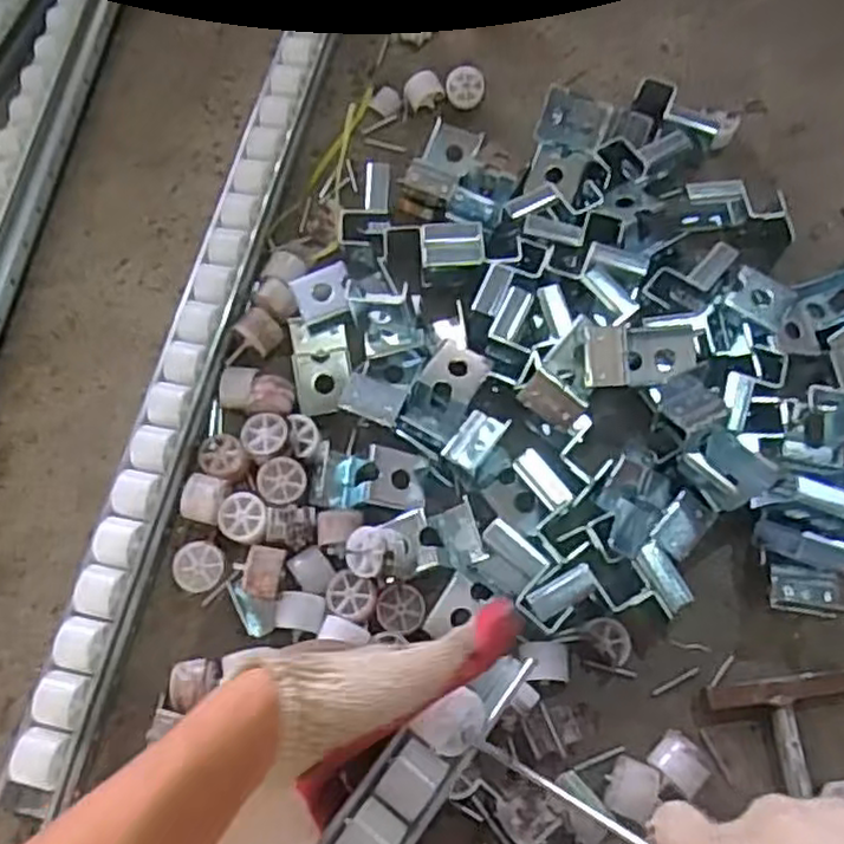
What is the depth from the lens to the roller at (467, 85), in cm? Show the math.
Edge pixels: (465, 64), (465, 111)
Physical span across the line of sight ≈ 4.3 cm
Span in the image = 111 - 64 = 47 px
Focal length ≈ 800 px
Distance from the camera = focal length · physical span / span in the image = 800 · 4.3 / 47 = 73.2 cm
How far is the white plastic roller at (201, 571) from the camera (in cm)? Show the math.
Edge pixels: (171, 566), (225, 566)
Physical span across the line of sight ≈ 3.9 cm
Span in the image = 225 - 171 = 54 px
Distance from the camera = focal length · physical span / span in the image = 800 · 3.9 / 54 = 57.8 cm
